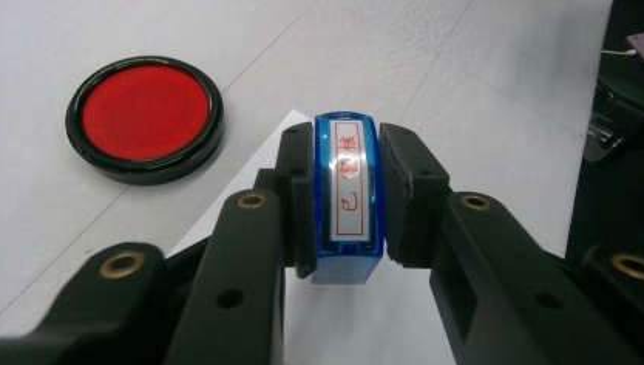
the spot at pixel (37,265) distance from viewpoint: 0.132 meters
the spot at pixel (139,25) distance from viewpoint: 0.197 meters
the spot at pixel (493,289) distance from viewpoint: 0.057 meters
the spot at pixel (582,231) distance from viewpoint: 0.182 meters
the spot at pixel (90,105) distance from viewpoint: 0.155 meters
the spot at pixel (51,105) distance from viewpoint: 0.165 meters
